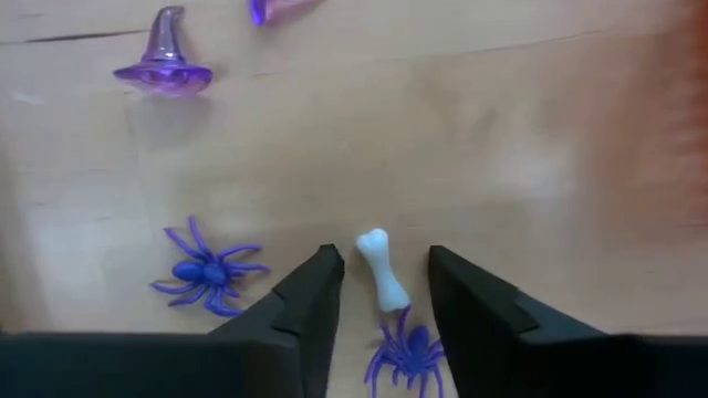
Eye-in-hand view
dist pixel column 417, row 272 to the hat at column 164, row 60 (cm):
8
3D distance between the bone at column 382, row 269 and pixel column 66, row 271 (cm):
8
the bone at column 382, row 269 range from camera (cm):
10
